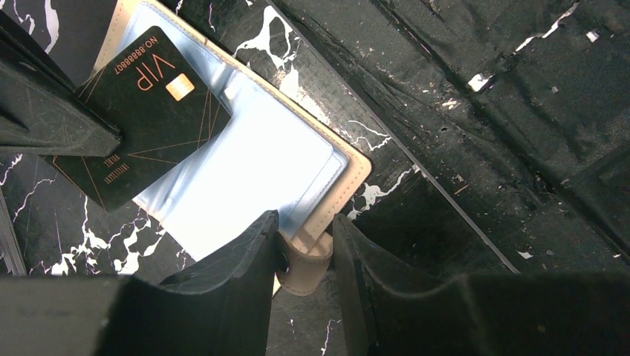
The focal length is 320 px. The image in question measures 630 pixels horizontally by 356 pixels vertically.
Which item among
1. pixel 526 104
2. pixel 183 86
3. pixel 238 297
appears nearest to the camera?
pixel 238 297

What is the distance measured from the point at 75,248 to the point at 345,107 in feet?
0.708

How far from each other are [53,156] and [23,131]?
0.016 metres

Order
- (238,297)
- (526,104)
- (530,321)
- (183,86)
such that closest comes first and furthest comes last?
(530,321) < (238,297) < (526,104) < (183,86)

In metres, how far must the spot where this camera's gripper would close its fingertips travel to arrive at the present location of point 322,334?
0.064

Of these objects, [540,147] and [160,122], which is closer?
[540,147]

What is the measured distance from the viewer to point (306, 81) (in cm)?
14.8

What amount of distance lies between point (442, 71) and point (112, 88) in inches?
5.76

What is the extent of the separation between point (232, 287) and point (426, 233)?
0.099 meters

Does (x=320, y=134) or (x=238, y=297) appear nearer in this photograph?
(x=238, y=297)

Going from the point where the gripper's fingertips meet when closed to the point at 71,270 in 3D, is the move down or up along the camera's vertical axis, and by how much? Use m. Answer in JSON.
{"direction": "down", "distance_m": 0.047}

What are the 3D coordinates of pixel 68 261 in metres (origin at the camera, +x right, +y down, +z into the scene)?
(-0.175, 0.059, 0.231)

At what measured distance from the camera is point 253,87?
6.04 inches

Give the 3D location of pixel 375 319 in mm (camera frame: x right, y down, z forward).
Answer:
(12, 25, 57)

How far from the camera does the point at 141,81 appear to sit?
14.6 cm

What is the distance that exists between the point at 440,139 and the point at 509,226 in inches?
1.81

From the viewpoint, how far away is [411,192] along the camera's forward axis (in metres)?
0.139

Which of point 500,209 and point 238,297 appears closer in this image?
point 238,297

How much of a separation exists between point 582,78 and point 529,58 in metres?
0.019

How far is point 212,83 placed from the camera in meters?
0.160

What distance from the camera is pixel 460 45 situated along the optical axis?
0.127m

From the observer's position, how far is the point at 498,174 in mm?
132

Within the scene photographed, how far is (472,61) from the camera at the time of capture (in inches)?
4.96

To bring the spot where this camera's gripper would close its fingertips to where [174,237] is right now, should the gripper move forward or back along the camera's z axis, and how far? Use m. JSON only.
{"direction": "forward", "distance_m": 0.036}

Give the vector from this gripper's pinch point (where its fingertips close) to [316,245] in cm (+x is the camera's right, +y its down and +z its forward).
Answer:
(0.6, 1.3, 0.5)

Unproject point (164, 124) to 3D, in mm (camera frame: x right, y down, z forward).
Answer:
(-70, -27, 154)

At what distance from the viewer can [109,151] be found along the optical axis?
15.1 cm
